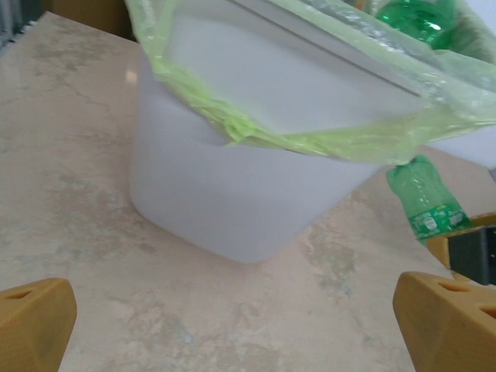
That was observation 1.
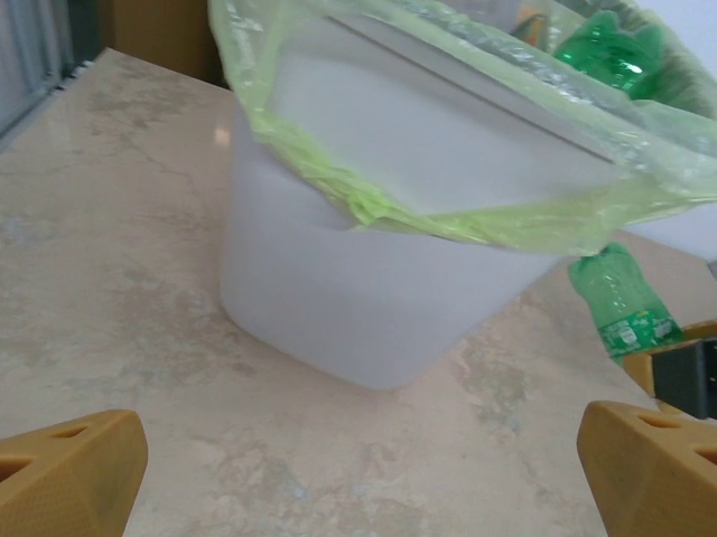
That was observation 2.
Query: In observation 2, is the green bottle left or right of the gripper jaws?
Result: Right.
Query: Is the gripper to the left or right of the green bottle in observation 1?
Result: Left.
